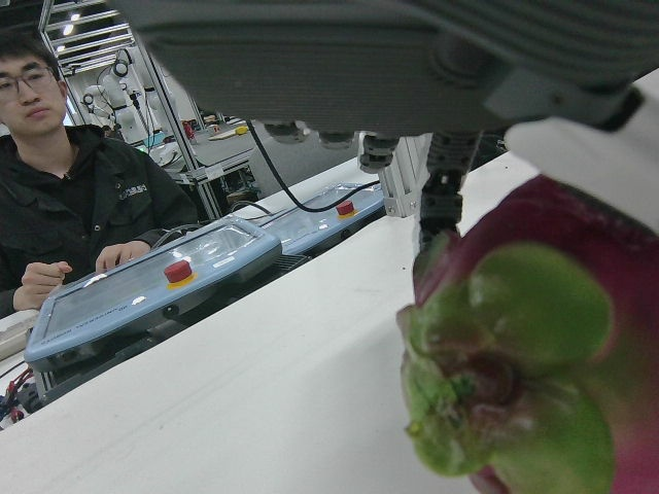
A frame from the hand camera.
How far do you reckon the surface at (628, 309) is from the surface at (466, 478)?
around 15.9cm
Is the fruit at pixel (535, 361) less than 20cm from the camera? Return a boolean.
true
Point to the seated person, then give the depth in centimetres.
(62, 206), 103.2cm
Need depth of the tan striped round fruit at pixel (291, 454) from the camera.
tan striped round fruit not found
